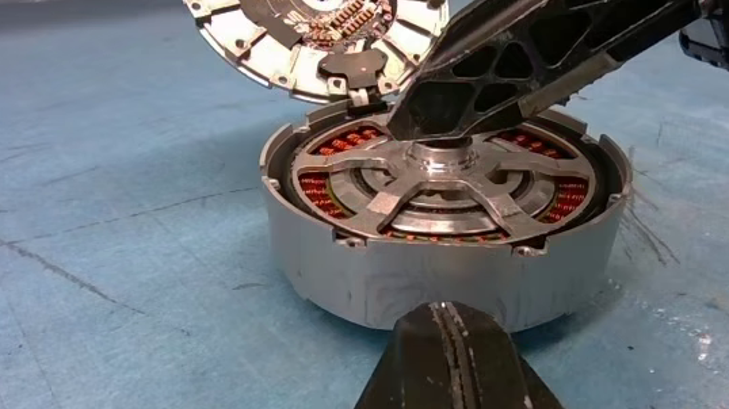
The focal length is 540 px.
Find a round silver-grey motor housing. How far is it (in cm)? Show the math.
Pixel: (499, 224)
Opposite edges: (268, 212), (617, 225)
Span in pixels = √((617 - 268)² + (225 - 212)²) = 349 px
Physical span ≈ 8.2 cm
Depth = focal length · physical span / span in pixels = 540 · 8.2 / 349 = 12.7 cm
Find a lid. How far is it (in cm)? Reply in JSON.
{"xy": [321, 20], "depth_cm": 18.8}
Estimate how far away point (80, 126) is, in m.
0.243
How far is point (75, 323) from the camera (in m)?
0.135
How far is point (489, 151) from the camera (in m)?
0.148
